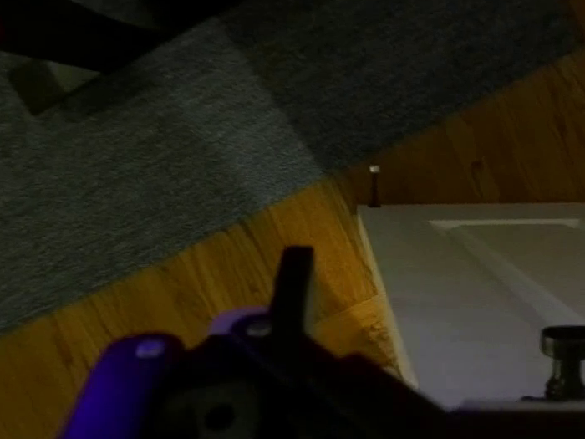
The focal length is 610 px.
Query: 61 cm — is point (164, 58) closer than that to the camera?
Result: No
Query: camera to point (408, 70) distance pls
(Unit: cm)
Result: 116 cm or so.
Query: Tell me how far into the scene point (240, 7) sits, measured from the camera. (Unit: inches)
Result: Roughly 45 in from the viewpoint.
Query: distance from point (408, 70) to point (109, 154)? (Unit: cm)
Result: That's roughly 59 cm.
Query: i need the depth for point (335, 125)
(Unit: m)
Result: Somewhere near 1.18 m.
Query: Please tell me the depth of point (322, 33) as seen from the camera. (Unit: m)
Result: Depth: 1.15 m.
